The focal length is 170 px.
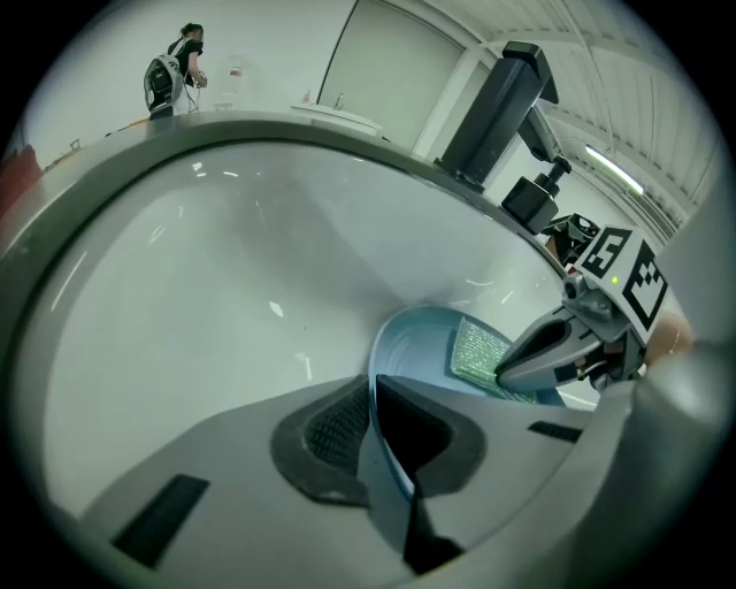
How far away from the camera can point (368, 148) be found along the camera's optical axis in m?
0.10

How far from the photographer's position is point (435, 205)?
139mm

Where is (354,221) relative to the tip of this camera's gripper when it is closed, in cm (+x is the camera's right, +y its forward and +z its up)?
(-1.8, 1.9, 10.9)

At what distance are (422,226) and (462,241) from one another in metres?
0.06

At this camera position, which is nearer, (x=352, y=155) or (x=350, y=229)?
(x=352, y=155)

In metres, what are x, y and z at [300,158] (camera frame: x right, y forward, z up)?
(-0.043, 0.090, 0.085)

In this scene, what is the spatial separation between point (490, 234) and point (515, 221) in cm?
6.3

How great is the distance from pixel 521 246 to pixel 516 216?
0.06 meters

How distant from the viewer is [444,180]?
12.5cm

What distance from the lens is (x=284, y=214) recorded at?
0.336ft

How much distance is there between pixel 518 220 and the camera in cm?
22.1

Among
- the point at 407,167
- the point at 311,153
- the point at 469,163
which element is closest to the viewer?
the point at 311,153

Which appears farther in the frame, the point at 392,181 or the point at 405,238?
the point at 405,238

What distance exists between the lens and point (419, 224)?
0.484ft

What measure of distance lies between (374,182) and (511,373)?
0.20m

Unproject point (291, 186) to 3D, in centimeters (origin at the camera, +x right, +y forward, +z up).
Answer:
(-4.9, 9.6, 6.8)

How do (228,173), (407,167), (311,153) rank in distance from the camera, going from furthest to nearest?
1. (407,167)
2. (311,153)
3. (228,173)

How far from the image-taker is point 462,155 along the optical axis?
0.14m

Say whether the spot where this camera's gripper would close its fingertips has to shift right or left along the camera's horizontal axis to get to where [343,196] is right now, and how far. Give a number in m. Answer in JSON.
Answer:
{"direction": "left", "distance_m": 0.026}

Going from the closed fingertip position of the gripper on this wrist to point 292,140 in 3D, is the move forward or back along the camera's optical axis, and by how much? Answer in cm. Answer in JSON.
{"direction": "back", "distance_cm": 2.8}

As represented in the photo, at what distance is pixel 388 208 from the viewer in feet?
0.43

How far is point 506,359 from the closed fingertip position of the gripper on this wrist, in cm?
14.2

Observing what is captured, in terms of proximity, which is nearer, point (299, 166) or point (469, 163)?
point (299, 166)

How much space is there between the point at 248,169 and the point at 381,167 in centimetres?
8.7

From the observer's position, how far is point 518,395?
13.1 cm

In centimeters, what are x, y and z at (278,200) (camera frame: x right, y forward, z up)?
(-5.7, 9.6, 5.9)

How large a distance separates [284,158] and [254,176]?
0.02m
